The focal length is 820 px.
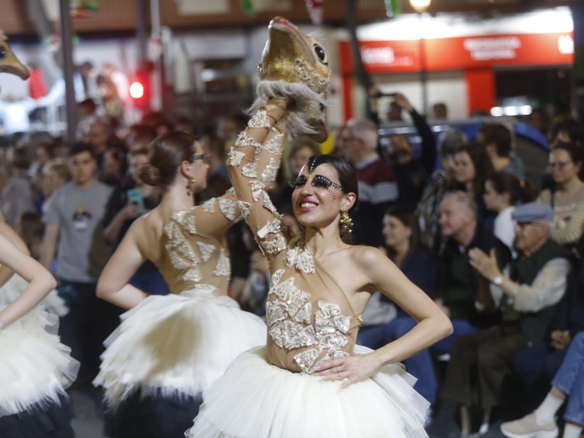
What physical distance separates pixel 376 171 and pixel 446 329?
4.07 m

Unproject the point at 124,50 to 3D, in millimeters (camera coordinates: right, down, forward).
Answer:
(-4884, -4901, 23857)

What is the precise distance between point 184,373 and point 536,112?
832 centimetres

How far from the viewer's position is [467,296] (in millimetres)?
6519

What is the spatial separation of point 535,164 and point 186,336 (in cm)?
545

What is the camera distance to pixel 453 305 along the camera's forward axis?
6.59 meters

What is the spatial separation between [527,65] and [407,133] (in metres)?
13.9

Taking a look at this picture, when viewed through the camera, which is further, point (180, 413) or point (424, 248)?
point (424, 248)

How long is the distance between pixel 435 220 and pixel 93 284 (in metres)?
3.15

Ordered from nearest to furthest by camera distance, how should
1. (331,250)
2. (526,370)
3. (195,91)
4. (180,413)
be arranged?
(331,250)
(180,413)
(526,370)
(195,91)

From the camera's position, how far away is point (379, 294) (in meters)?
6.89

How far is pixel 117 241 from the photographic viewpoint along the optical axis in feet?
24.1

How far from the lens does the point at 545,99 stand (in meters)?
22.8

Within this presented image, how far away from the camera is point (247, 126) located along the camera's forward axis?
12.0 feet

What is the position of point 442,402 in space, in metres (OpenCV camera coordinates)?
(1.25, 1.52, 6.83)

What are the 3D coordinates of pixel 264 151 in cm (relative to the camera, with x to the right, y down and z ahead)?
(-12, -30, 366)

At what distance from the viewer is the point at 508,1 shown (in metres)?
22.1

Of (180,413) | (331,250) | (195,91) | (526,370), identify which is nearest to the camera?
(331,250)

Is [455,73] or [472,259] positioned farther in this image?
[455,73]

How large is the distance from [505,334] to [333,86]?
13.9 m

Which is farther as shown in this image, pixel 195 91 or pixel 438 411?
pixel 195 91

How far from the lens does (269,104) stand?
369 cm

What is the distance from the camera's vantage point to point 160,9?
2273 centimetres
